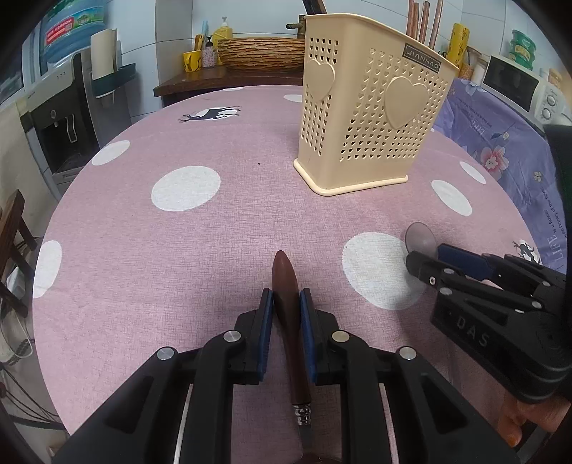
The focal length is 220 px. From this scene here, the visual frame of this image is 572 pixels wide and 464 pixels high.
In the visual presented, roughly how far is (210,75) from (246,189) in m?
0.701

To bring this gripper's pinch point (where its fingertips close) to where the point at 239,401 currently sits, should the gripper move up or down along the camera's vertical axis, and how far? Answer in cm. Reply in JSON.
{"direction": "down", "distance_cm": 5.1}

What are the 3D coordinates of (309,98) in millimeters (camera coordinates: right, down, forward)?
(19, -116, 153)

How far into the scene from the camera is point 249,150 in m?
0.235

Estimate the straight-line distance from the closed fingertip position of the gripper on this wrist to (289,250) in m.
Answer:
0.036

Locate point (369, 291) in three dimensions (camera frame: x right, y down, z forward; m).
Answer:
(0.056, 0.035, 0.138)

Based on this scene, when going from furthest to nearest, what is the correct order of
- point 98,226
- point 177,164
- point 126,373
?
point 177,164
point 98,226
point 126,373

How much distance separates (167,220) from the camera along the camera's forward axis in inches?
6.38

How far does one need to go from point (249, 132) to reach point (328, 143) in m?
0.153

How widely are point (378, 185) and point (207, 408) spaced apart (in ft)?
0.751

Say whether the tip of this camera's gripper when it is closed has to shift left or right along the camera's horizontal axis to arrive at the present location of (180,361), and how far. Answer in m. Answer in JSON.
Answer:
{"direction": "left", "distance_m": 0.039}

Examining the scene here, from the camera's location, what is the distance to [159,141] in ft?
0.812

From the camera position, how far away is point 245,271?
0.461ft

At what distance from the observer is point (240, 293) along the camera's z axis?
13.1 cm

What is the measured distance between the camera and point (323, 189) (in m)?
0.193

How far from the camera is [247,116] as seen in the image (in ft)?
1.000

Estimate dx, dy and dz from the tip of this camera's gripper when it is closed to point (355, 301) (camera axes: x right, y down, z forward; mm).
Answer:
(45, 5, 3)

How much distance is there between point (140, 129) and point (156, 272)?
0.305 meters

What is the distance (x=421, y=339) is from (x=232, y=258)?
143 mm

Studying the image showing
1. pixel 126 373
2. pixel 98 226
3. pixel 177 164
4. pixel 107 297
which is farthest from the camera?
pixel 177 164

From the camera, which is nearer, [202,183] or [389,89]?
[389,89]

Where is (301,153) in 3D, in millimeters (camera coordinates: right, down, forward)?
(15, -85, 204)

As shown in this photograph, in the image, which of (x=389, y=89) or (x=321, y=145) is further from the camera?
(x=321, y=145)

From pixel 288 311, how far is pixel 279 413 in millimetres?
59

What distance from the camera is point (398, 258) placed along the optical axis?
157 millimetres

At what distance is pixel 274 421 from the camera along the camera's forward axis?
8.5 centimetres

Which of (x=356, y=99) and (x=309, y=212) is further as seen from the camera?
(x=309, y=212)
